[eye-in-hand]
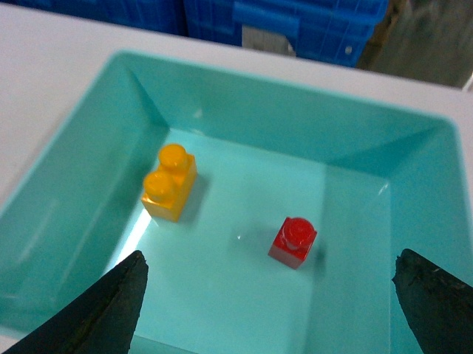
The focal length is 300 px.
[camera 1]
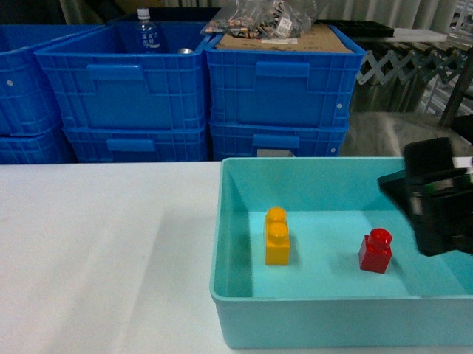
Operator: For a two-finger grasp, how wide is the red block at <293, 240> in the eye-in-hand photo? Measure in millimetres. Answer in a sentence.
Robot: A gripper closing on the red block at <293, 240> in the eye-in-hand photo needs an opening of about 31 millimeters.
